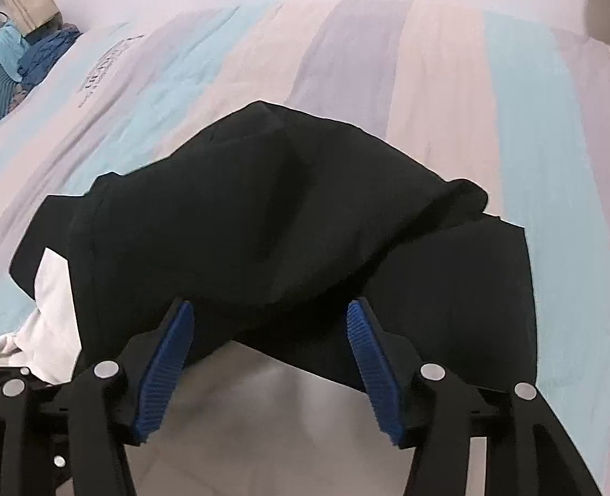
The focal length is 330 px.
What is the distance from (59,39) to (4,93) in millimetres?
268

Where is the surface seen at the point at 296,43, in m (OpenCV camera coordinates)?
(-0.008, -0.331, 0.475)

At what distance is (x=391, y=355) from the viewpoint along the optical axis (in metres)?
0.09

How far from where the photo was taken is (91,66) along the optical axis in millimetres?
620

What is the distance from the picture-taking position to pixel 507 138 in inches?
12.65

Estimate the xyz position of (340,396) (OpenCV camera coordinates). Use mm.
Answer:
(25, 99, 207)

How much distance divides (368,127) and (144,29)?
68.8 cm

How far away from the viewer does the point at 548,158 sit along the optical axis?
0.30 metres

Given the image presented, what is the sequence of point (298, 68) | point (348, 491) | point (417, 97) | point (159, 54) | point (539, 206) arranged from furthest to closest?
point (159, 54), point (298, 68), point (417, 97), point (539, 206), point (348, 491)

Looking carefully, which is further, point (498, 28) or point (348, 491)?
point (498, 28)

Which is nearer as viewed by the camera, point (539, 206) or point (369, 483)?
point (369, 483)

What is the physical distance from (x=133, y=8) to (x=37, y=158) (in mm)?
576

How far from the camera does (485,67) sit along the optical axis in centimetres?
37.2

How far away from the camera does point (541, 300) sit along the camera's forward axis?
0.23m

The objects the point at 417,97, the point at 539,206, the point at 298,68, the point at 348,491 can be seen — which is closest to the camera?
the point at 348,491

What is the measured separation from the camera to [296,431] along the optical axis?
197 millimetres

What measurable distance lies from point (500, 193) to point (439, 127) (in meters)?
0.10

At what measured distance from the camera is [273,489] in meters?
0.17

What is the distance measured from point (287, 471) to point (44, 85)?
1.08 m

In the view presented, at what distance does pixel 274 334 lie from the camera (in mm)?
233

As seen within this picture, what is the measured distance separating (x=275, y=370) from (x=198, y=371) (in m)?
0.06

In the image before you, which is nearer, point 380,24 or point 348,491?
point 348,491

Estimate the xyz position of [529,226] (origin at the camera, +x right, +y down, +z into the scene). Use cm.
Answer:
(22.1, -1.6, 27.3)
